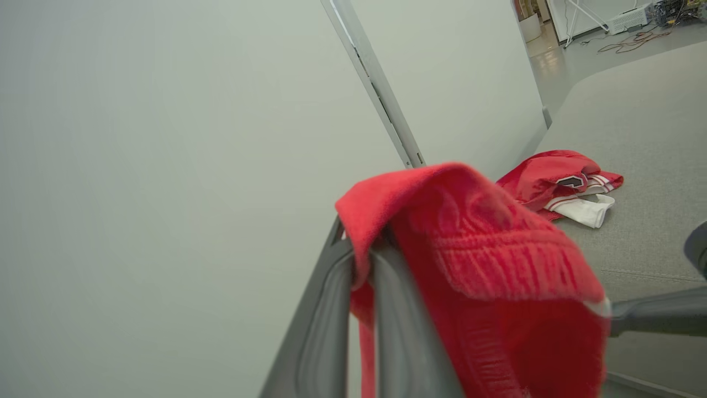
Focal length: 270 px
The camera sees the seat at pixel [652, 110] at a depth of 0.629 meters.
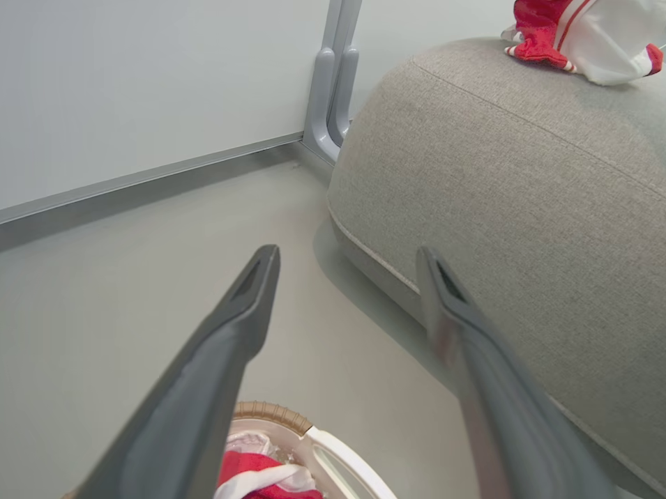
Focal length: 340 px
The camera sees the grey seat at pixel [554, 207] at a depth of 0.275 meters.
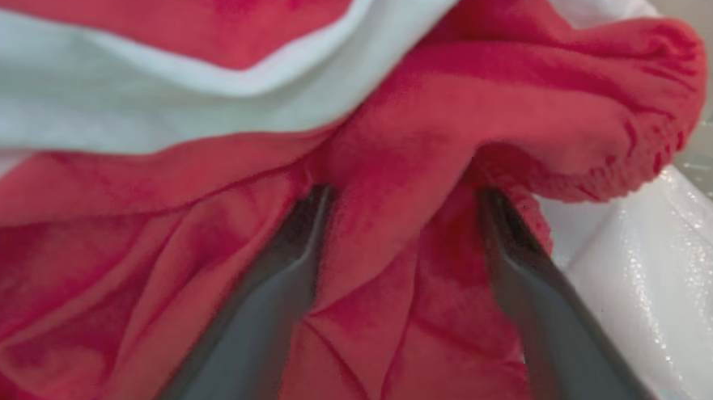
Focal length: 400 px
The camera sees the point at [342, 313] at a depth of 0.096 meters.
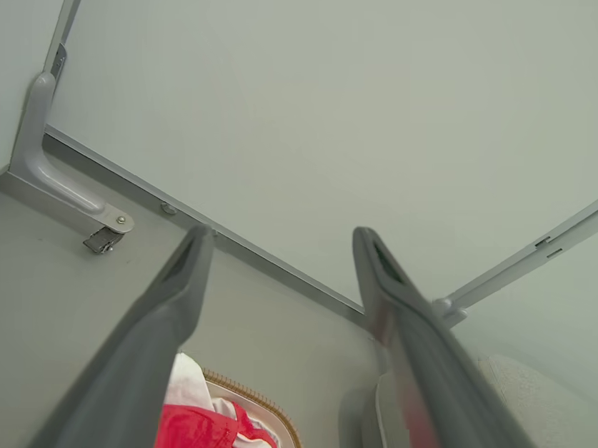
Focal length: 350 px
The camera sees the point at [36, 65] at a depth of 0.415 meters.
